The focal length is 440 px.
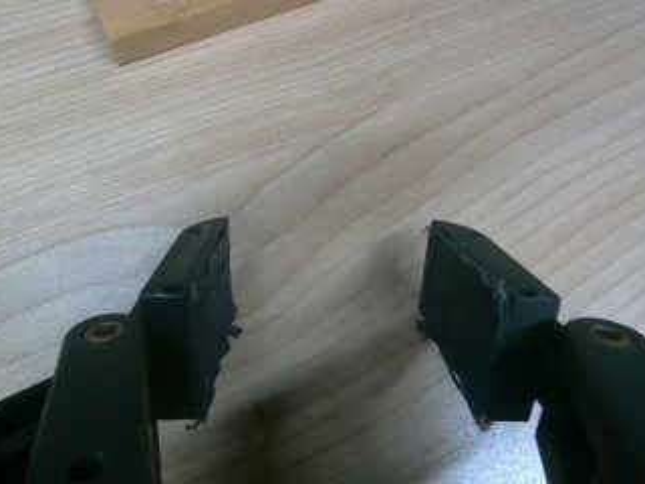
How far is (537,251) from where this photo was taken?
12.0cm

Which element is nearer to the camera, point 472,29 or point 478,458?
point 478,458

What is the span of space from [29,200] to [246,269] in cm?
6.3

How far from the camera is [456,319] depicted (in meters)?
0.085

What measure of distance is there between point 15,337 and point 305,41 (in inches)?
4.68

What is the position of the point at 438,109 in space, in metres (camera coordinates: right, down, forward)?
(0.035, -0.040, 0.135)

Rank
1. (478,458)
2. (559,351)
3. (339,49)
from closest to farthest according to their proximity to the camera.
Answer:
(559,351), (478,458), (339,49)

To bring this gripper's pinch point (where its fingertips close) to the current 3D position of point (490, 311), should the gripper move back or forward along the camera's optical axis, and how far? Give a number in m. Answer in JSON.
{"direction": "back", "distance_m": 0.040}

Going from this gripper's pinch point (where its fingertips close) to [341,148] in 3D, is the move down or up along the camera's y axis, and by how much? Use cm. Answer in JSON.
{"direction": "up", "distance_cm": 3.5}

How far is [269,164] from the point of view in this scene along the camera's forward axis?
0.404ft

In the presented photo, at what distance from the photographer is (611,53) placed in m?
0.148

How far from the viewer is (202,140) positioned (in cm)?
12.4

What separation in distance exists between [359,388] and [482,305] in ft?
0.133

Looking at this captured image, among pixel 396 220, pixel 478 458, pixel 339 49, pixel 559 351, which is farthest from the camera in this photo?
pixel 339 49

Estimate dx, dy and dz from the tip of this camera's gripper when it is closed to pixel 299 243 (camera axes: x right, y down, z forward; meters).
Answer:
(-0.007, -0.007, 0.001)

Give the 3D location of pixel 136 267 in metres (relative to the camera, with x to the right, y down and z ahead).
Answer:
(-0.048, 0.006, 0.109)

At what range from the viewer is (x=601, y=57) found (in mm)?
147

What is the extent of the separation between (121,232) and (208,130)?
3.9 centimetres

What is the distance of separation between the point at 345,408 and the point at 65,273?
7.7cm

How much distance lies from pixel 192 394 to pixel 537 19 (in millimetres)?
159

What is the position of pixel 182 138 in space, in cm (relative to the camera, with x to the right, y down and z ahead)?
(-4.1, -3.0, 12.4)

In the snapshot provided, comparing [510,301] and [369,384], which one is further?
[369,384]

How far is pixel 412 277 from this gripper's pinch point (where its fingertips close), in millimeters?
22

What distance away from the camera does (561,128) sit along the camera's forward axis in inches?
5.34

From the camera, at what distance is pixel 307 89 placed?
0.134m

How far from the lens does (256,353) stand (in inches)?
4.09

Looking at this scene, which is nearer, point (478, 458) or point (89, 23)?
point (478, 458)
